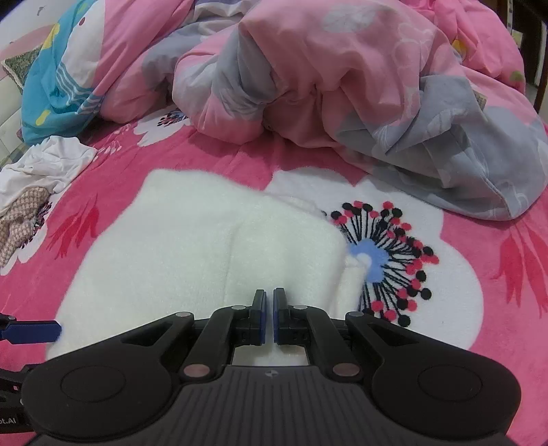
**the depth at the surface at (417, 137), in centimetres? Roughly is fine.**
About 19 centimetres.

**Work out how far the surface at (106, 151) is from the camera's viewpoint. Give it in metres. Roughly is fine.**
About 0.44 metres.

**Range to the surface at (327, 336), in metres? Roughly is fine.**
About 0.08 metres.

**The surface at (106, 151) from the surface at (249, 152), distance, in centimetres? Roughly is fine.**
About 35 centimetres.

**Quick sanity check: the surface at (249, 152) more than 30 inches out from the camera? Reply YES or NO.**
NO.

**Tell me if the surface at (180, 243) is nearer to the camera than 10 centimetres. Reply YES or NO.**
NO.

